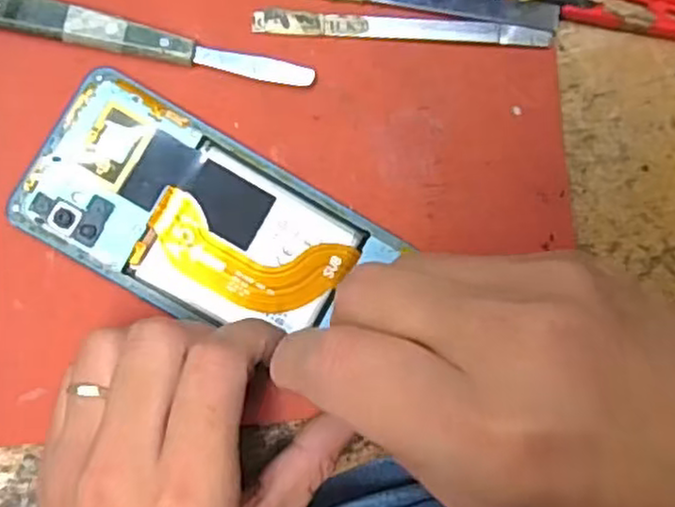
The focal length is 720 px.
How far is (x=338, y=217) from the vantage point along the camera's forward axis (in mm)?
295

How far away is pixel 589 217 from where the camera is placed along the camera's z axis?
1.065 feet

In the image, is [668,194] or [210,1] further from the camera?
[668,194]

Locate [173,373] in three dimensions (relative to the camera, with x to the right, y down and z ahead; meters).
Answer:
(-0.055, 0.040, 0.236)

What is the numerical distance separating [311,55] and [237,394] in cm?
14.8

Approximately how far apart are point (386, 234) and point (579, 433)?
0.495ft

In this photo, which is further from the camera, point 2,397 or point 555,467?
point 2,397

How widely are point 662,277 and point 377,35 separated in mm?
166

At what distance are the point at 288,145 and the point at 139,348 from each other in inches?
4.25

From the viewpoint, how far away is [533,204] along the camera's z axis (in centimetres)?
31.5

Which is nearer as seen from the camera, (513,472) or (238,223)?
(513,472)

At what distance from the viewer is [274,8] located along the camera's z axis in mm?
300

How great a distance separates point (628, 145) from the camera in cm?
33.1

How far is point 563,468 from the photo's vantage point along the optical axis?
15.8 centimetres

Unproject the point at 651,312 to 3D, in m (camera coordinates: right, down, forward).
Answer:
(0.080, 0.015, 0.188)

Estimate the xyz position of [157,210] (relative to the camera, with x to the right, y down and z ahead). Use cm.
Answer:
(-7.2, -1.7, 28.2)

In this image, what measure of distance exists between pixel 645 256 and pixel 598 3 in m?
0.11

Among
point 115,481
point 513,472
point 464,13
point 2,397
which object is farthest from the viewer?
point 464,13

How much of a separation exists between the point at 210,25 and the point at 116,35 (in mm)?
38

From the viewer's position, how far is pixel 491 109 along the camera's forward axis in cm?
31.7

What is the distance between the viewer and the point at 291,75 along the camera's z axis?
0.30 metres

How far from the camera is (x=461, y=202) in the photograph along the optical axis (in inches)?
12.21

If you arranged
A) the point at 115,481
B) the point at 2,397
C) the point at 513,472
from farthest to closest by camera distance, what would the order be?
1. the point at 2,397
2. the point at 115,481
3. the point at 513,472
